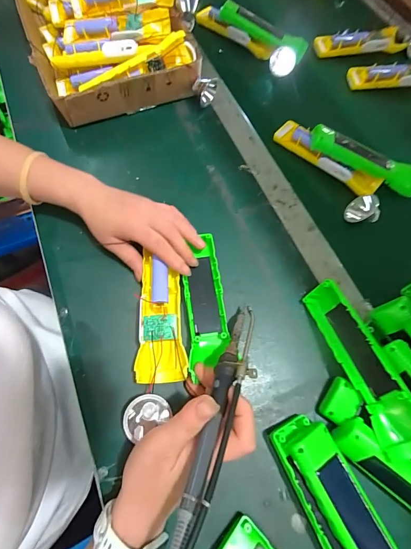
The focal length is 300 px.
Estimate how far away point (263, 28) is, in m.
0.522
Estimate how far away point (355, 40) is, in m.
0.547
